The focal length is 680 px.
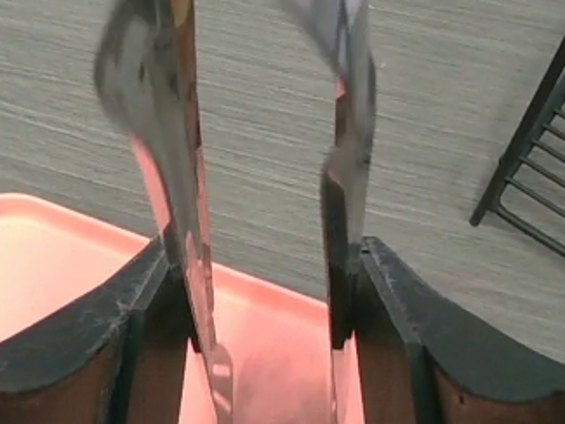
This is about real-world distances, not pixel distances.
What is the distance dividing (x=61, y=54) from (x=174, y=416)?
1.007ft

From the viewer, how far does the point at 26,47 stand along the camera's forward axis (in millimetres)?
389

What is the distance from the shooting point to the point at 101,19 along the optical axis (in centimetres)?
40.2

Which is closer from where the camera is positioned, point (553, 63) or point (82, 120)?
point (553, 63)

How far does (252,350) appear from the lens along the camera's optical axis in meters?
0.30

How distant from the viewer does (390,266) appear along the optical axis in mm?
123

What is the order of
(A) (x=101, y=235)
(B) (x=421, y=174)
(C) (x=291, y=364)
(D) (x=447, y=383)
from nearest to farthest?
(D) (x=447, y=383)
(C) (x=291, y=364)
(A) (x=101, y=235)
(B) (x=421, y=174)

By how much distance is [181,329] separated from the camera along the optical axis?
5.29 inches

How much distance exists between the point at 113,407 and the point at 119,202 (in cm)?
26.3

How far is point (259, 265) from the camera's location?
32.3 cm

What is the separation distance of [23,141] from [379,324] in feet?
0.96

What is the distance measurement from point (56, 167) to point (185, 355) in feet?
0.77

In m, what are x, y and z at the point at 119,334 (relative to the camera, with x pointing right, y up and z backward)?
(-0.022, -0.016, -0.091)

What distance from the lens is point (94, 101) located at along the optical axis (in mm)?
370

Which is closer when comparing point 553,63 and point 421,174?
point 553,63

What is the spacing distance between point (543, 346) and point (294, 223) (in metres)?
0.13

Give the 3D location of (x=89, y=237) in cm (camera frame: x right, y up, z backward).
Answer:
(-9.1, -1.2, -32.1)

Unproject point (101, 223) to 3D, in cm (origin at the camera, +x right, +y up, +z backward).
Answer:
(-8.4, -0.5, -31.5)

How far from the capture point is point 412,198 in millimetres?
344

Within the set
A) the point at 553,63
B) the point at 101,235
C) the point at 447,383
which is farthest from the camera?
the point at 101,235

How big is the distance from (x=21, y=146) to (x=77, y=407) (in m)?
0.31

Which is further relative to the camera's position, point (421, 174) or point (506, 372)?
point (421, 174)

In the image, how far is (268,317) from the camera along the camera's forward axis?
0.30 m
